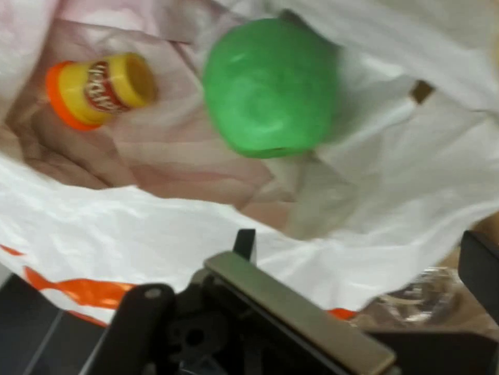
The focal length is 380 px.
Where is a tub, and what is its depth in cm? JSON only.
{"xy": [102, 91], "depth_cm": 25.5}
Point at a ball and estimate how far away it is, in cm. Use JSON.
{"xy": [270, 88], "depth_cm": 19.3}
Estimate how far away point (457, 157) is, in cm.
18.4
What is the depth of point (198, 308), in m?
0.109
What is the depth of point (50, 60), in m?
0.278
